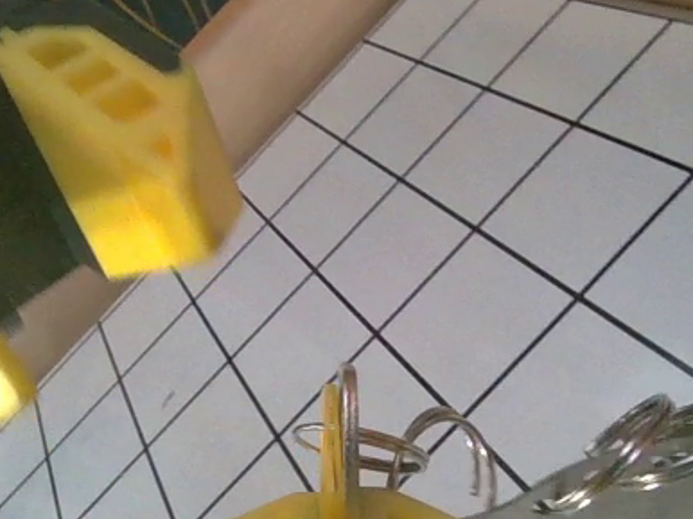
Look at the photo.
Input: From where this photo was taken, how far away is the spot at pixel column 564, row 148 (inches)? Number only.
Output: 19.3
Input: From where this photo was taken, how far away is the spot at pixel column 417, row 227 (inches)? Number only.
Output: 21.0
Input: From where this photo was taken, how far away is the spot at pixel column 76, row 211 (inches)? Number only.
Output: 6.0
